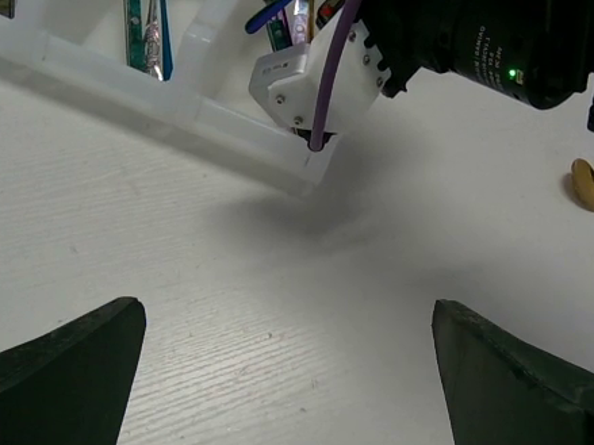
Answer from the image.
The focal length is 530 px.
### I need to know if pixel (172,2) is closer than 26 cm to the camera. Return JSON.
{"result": false}

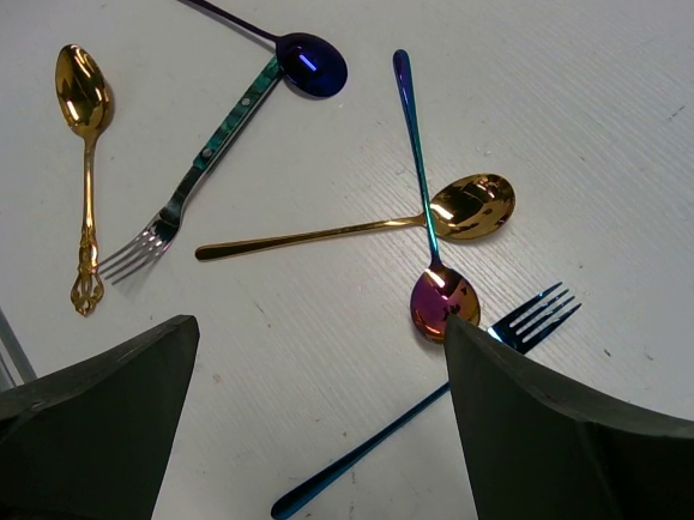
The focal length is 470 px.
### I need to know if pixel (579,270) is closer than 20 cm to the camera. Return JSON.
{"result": false}

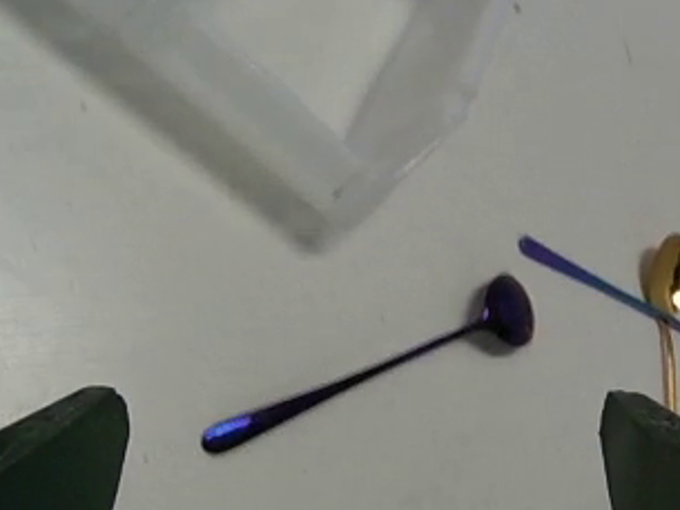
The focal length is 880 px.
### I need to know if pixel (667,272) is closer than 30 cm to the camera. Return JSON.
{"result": false}

